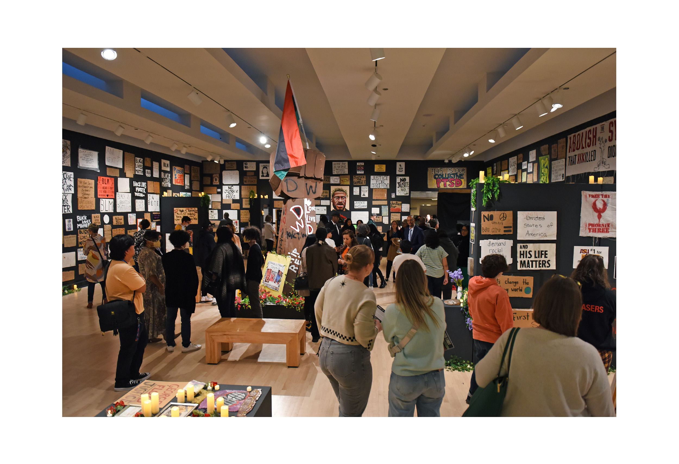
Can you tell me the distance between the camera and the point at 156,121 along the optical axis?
24.0ft

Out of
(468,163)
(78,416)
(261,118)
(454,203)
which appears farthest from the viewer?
(468,163)

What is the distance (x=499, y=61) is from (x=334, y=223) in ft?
13.7

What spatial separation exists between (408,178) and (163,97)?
30.4ft

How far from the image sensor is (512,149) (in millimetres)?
10180

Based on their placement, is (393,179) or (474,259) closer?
(474,259)

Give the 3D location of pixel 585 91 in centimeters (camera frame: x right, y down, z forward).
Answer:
(359, -205, 539)

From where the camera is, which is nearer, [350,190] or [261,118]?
[261,118]

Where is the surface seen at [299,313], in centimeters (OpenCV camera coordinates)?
(-58, 118, 541)

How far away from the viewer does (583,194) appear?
4078mm

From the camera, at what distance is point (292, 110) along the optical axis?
5.13m

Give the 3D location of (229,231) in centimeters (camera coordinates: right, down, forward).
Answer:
(-138, 0, 467)

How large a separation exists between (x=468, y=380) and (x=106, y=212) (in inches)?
350

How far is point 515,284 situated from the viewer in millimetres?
4062

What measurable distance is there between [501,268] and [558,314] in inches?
52.1

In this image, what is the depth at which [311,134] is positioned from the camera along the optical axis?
1153 centimetres

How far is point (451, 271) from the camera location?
18.8ft

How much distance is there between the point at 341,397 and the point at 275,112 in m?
6.01

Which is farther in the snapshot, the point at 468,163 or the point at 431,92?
the point at 468,163

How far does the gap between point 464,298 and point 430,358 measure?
2267 mm

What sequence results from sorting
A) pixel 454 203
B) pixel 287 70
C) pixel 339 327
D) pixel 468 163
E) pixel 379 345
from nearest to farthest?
pixel 339 327
pixel 379 345
pixel 287 70
pixel 454 203
pixel 468 163

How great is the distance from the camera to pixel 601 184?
4.11 metres

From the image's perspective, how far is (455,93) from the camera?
747cm
